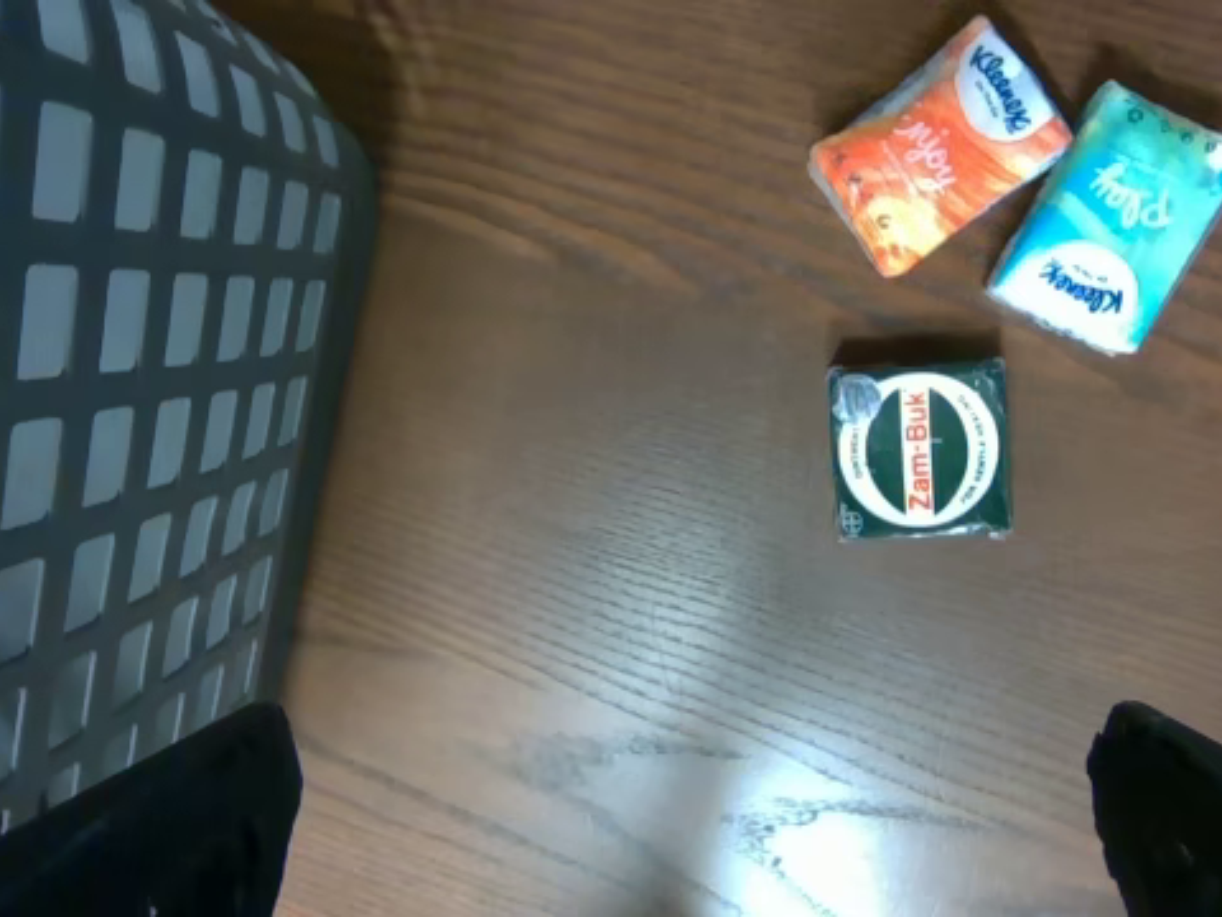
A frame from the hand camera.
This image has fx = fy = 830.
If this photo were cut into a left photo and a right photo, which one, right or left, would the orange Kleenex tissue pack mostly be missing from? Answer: left
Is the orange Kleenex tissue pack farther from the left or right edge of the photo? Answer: left
